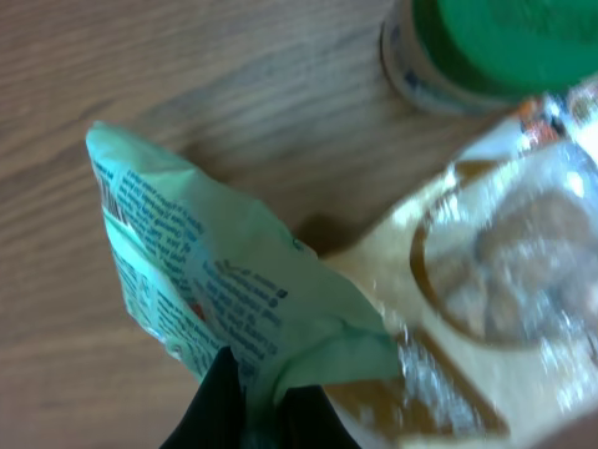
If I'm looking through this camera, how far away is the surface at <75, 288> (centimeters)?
approximately 22.0 cm
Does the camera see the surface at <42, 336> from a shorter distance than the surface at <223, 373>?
no
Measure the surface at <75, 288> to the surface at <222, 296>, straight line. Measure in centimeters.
approximately 16.9 cm
